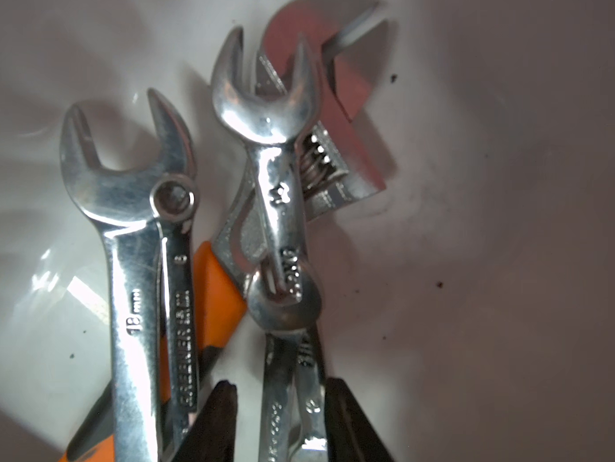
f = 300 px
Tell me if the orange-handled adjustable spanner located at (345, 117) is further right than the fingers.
Yes.
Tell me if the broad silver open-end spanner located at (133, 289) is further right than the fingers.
No.
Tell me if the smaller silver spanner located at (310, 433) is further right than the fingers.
Yes.
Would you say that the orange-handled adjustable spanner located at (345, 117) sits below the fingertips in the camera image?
No.
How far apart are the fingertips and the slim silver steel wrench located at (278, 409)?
~0.6in.
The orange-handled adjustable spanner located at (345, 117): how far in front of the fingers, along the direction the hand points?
~1.3in.
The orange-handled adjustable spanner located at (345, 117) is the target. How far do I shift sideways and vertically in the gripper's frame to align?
0.8in right, 3.0in up.
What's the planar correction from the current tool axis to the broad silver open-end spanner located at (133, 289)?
1.7in left, 1.3in up.
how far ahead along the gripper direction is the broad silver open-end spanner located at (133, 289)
~0.3in.
